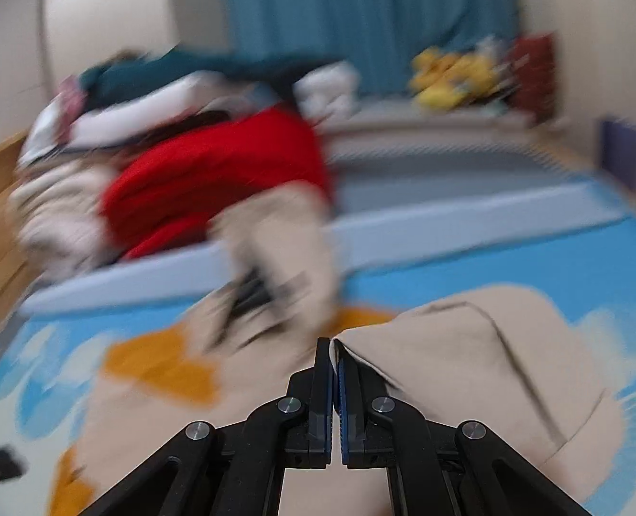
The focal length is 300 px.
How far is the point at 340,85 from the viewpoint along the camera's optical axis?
901 mm

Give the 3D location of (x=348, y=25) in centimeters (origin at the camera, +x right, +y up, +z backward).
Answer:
(14.3, 122.2, -118.8)

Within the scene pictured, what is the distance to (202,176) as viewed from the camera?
1.665ft

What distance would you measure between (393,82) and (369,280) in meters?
1.343

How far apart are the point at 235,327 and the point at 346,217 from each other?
0.354 m

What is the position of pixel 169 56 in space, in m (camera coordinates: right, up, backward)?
(-0.404, 0.544, -0.584)

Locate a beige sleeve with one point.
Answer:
(474, 374)

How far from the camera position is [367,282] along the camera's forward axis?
1.487ft

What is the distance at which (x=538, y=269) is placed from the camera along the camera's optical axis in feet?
1.284

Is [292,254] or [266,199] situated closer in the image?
[292,254]

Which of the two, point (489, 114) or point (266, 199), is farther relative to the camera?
point (489, 114)

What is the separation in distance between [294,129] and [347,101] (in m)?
0.418

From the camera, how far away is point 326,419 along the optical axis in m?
0.075

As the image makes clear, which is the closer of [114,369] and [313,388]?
[313,388]

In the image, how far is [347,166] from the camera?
2.958 ft

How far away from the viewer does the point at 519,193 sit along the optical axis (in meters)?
0.562

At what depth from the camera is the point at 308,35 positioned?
123.7 cm

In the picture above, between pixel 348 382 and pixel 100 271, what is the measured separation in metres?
0.748
